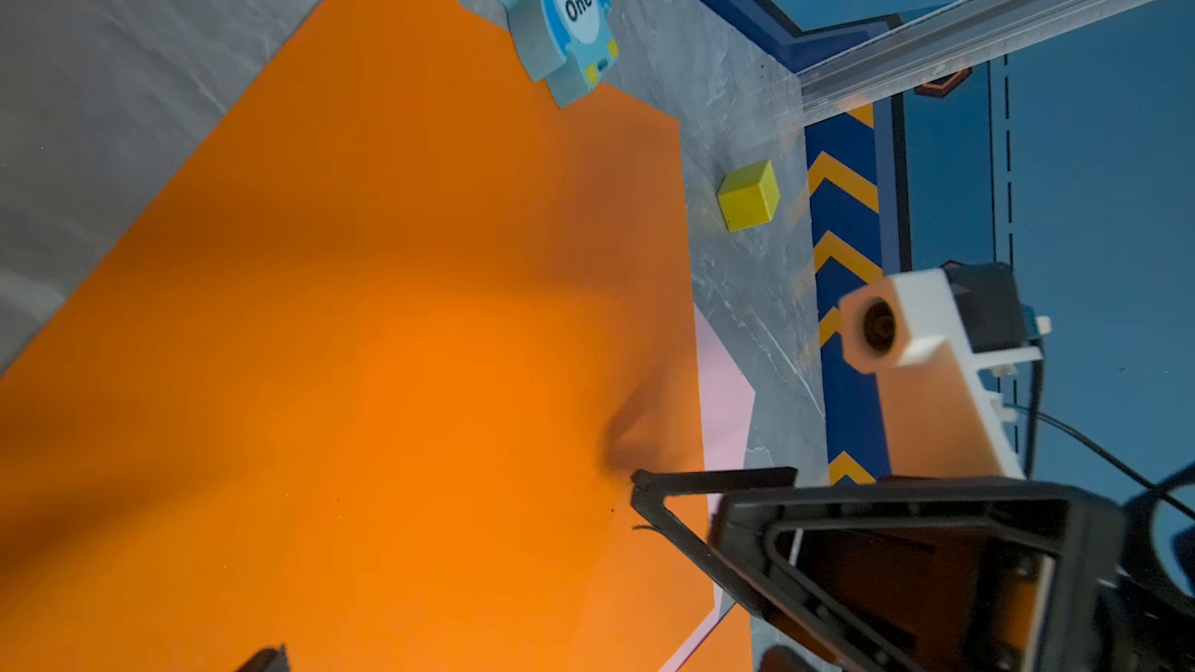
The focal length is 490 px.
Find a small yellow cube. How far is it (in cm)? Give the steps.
Location: (749, 193)
Opposite edges: (741, 168), (757, 224)
Span in pixels = sqrt((757 - 741)**2 + (224 - 168)**2) = 58 px
True span ~ 3.8 cm
Distance from the camera = focal length * true span / span in pixels = 490 * 3.8 / 58 = 32.1 cm
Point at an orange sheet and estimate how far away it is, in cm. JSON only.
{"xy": [321, 427], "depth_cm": 14.5}
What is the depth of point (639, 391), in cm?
26.9
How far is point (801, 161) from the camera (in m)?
0.490
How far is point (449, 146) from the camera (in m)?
0.179
